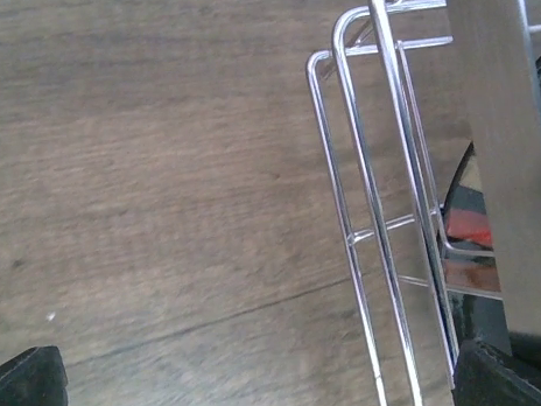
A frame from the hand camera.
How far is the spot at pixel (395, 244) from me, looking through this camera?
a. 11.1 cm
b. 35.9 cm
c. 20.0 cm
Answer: c.
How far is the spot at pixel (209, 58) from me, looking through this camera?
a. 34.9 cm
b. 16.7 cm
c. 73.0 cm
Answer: b.
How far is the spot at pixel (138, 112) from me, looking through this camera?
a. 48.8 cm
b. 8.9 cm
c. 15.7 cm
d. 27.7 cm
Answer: c.
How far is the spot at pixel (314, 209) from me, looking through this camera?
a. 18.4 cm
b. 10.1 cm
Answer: a.
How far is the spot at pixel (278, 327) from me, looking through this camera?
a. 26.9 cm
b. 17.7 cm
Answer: b.
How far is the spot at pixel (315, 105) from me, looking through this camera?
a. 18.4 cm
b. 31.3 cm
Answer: a.
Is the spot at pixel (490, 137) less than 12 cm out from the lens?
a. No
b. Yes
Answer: b.
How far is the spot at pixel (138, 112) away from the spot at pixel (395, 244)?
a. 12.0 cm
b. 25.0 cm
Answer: a.
